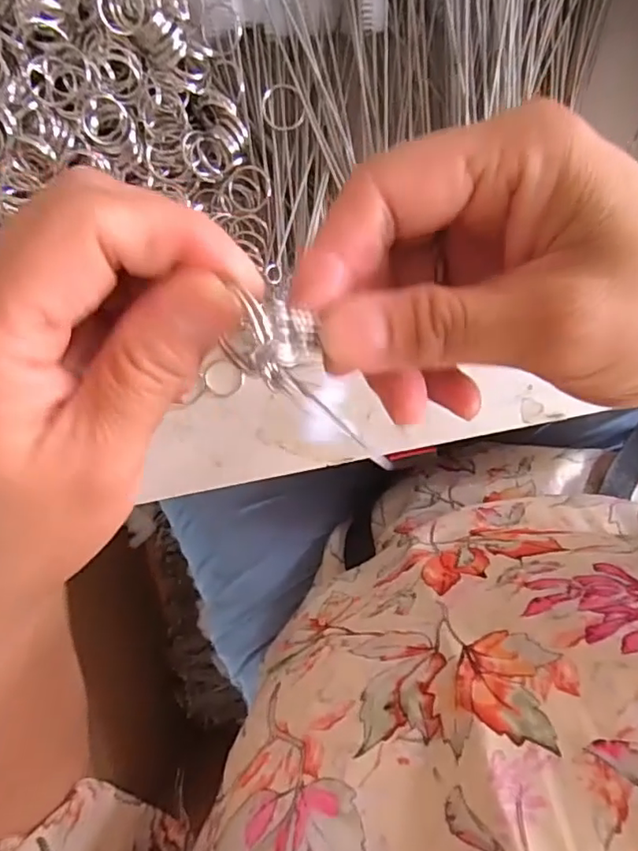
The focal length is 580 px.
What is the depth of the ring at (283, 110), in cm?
32.6
